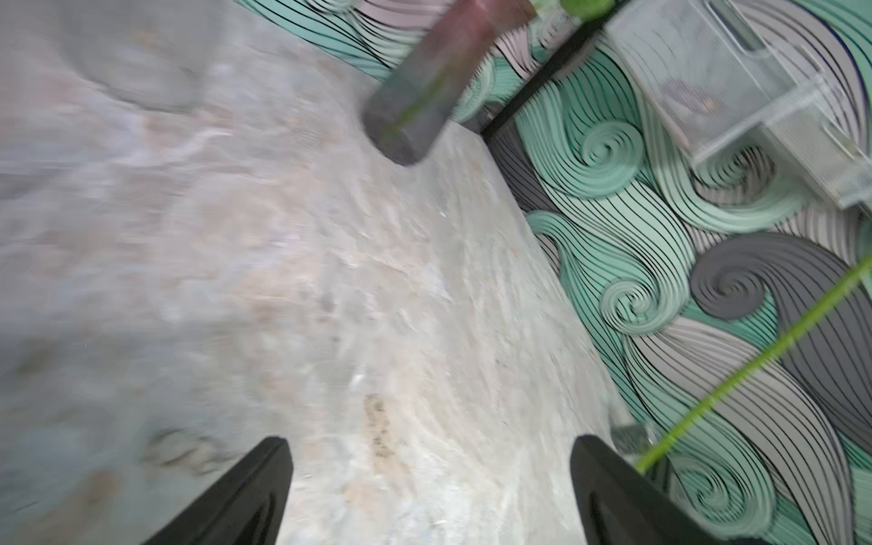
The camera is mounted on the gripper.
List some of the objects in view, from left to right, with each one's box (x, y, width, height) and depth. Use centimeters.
1. clear glass cup: [362, 0, 173, 165]; 38.9 cm
2. green plant stem: [378, 62, 74, 84]; 38.7 cm
3. black pole: [481, 0, 144, 142]; 62.3 cm
4. clear glass cup: [611, 422, 50, 34]; 45.5 cm

